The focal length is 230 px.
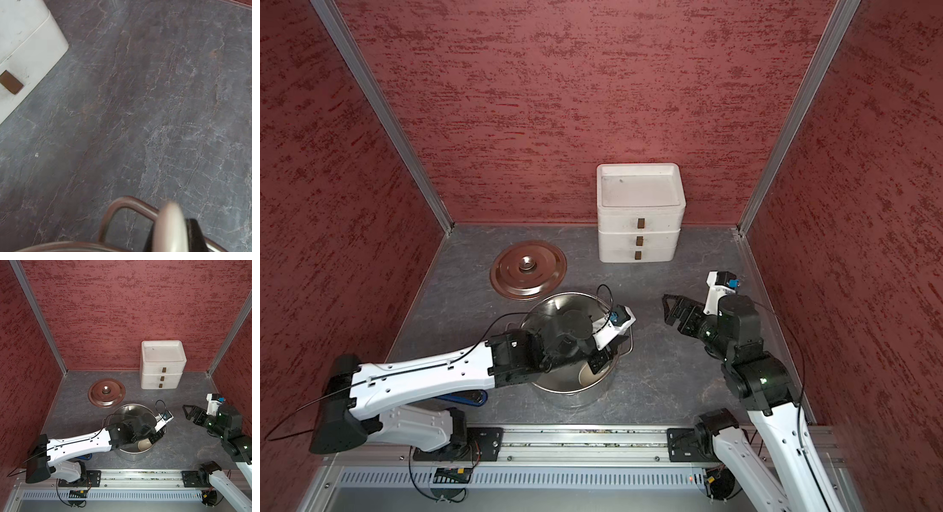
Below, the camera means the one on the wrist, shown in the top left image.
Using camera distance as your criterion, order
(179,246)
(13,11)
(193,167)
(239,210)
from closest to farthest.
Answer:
(179,246), (239,210), (193,167), (13,11)

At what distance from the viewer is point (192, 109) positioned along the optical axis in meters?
0.371

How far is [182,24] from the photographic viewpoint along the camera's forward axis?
0.458 meters

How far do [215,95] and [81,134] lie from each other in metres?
0.230

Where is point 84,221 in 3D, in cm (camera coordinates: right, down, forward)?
(-5.1, 11.8, 34.5)

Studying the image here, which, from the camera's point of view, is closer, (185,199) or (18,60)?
(185,199)

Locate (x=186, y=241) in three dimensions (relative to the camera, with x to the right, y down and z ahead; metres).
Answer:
(0.022, 0.037, 0.081)

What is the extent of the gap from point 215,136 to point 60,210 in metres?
0.244

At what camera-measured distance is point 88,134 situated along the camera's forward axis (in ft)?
1.315

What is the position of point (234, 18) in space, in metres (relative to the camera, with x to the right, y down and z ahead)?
(0.227, -0.212, 0.432)

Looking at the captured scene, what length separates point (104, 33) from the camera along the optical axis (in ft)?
1.635

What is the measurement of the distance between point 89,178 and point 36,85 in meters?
0.212

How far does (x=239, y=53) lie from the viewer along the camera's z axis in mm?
393

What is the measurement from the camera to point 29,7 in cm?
39.6

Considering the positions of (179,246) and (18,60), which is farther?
(18,60)

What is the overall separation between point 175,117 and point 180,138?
36 millimetres

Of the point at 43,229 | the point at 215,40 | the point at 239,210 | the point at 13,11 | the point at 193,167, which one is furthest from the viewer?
the point at 215,40

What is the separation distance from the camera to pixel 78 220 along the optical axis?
34.6 cm

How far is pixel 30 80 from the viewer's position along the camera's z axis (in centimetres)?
45.8

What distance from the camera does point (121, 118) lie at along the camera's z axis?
1.306 ft

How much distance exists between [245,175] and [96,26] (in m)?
0.411

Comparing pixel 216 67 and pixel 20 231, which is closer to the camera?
pixel 20 231

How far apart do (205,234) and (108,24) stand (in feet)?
1.389
